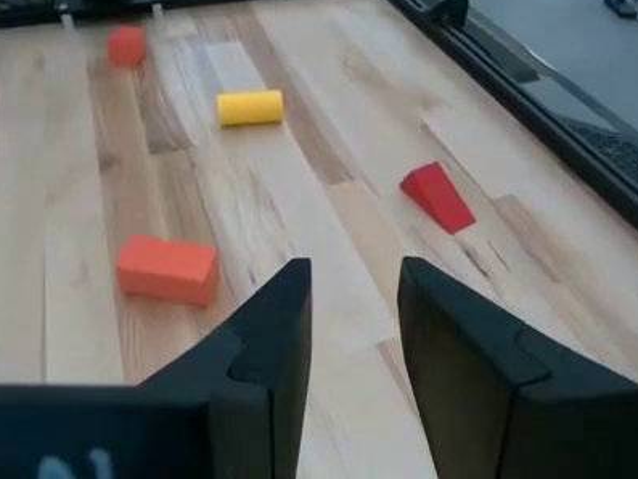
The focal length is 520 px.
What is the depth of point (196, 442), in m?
0.04
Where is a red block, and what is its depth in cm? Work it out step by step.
Pixel: (426, 187)
Endpoints: (415, 168), (456, 230)
Size in pixels = √((456 - 415)² + (230 - 168)²) = 74 px
True size ≈ 5.9 cm
Depth = focal length · true size / size in pixels = 520 · 5.9 / 74 = 41.5 cm
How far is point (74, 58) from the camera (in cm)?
57.8
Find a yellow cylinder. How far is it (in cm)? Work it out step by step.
Pixel: (248, 108)
Endpoints: (217, 110), (281, 105)
Size in pixels = √((281 - 217)² + (110 - 105)²) = 64 px
True size ≈ 6.0 cm
Depth = focal length · true size / size in pixels = 520 · 6.0 / 64 = 48.8 cm
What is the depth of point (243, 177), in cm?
44.7
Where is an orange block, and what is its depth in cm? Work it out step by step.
Pixel: (166, 269)
Endpoints: (118, 261), (217, 278)
Size in pixels = √((217 - 118)² + (278 - 261)²) = 100 px
True size ≈ 6.6 cm
Depth = focal length · true size / size in pixels = 520 · 6.6 / 100 = 34.3 cm
